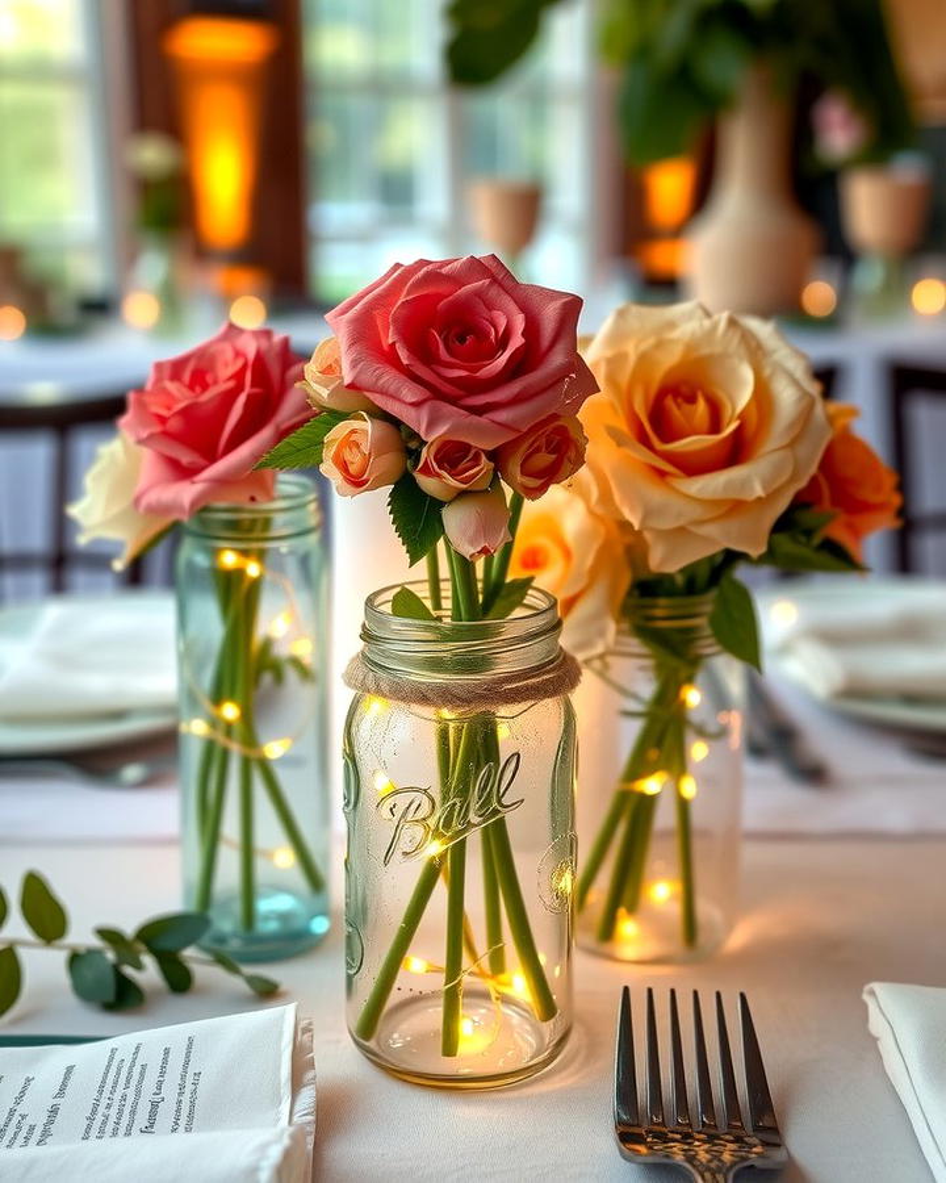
Measured in 3D, the distance from the ball mason jar at <459, 844> to the orange glowing lamp at <220, 118> is 2884 millimetres.
From the viewpoint of this photo, the ball mason jar at <459, 844> is 698 millimetres away.
Pixel <757, 242> is more remote from the camera than the pink rose at <463, 350> by 1362 millimetres.
From the camera's viewpoint, the farther of the blue glass jar at <255, 723> and the orange glowing lamp at <220, 118> is the orange glowing lamp.
